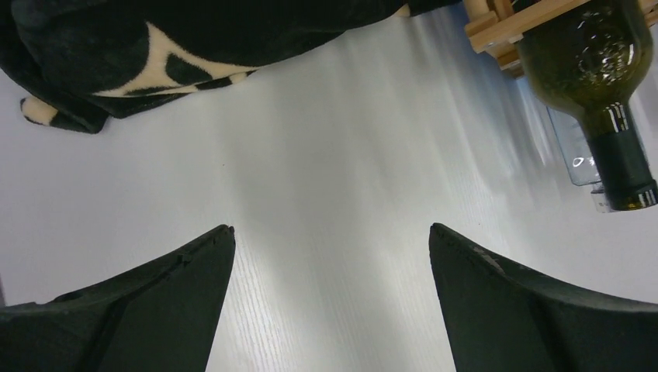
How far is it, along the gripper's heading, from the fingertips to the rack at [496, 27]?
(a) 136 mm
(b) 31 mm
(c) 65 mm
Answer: a
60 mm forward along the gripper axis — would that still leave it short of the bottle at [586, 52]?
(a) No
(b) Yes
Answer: b
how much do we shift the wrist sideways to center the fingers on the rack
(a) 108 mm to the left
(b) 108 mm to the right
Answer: b
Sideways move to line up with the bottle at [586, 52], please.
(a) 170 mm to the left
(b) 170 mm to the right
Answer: b
